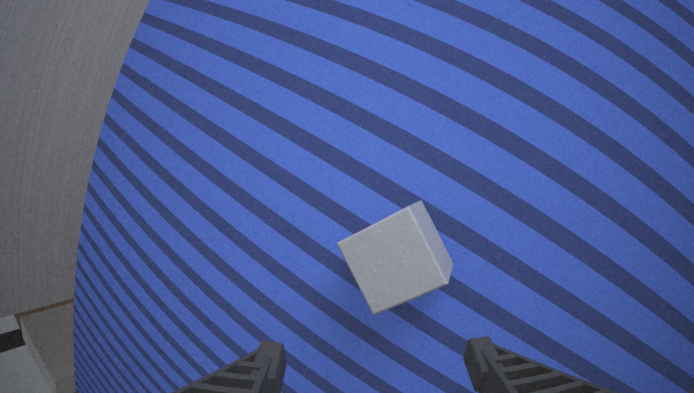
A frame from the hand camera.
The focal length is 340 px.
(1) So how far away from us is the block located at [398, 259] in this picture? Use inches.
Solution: 5.5 inches
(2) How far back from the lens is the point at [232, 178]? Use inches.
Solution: 8.3 inches
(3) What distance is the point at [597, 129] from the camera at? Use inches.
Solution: 5.3 inches
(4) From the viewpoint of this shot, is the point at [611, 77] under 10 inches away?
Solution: yes
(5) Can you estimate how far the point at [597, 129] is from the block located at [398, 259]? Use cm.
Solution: 11.8 centimetres
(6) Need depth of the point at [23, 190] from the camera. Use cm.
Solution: 36.5 centimetres
